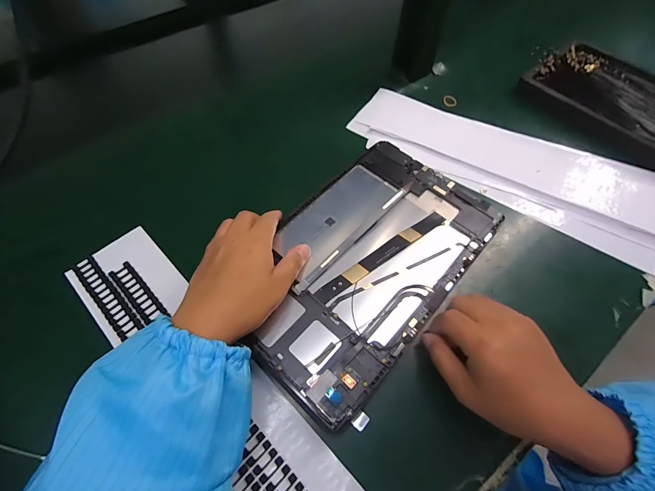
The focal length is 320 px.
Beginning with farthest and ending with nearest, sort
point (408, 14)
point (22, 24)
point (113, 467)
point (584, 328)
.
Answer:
point (22, 24), point (408, 14), point (584, 328), point (113, 467)

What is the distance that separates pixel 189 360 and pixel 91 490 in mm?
70

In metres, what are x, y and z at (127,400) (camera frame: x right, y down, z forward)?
(-0.107, 0.083, 0.173)

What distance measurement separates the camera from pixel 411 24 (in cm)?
38.2

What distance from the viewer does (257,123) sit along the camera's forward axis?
2.858ft

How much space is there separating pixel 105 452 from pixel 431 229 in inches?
10.92

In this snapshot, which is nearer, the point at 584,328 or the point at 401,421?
the point at 401,421

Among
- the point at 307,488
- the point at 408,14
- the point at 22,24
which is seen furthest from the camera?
the point at 22,24

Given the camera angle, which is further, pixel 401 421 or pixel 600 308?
pixel 600 308

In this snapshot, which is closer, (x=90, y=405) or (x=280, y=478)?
(x=90, y=405)

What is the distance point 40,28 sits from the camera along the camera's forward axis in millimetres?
828

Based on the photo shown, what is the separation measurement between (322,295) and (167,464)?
0.145 metres

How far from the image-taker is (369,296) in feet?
0.875

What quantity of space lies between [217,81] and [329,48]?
0.950 feet

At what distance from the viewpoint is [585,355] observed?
0.267 m

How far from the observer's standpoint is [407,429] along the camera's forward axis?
0.247 metres

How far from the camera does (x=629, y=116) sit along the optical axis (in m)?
0.390

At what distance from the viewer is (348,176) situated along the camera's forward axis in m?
0.329

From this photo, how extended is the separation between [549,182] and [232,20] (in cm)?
77.0

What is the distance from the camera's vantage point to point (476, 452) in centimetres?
23.5

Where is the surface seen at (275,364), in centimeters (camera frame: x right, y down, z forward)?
(-3.8, 8.8, 23.8)

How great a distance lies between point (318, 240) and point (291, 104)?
689 millimetres

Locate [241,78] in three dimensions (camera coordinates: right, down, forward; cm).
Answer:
(-21.8, -42.5, 81.9)
